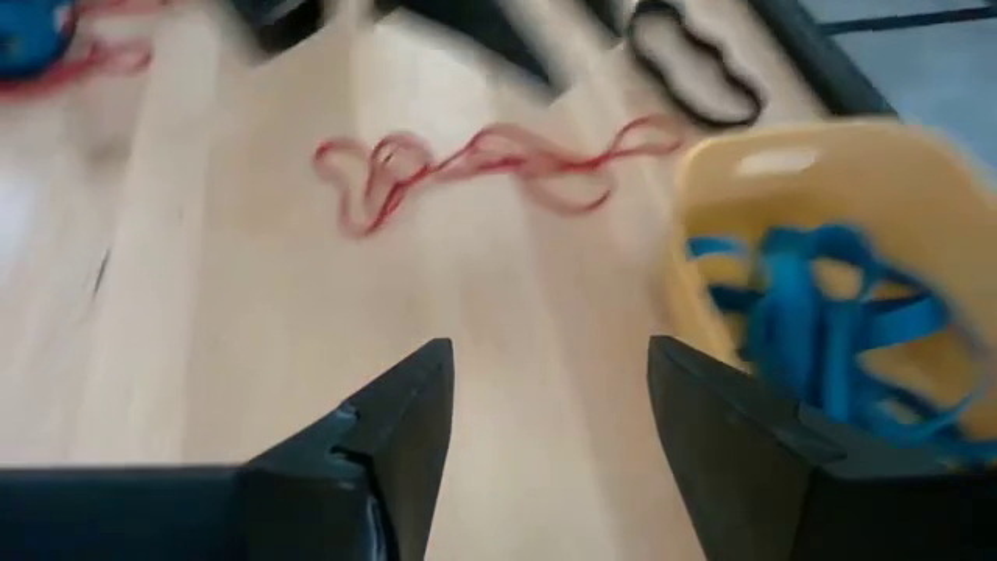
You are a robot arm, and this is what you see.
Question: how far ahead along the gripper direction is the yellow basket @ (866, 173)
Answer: 0.169 meters.

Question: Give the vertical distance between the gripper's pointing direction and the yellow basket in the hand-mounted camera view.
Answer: 0.014 meters up.

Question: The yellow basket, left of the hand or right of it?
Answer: Right.

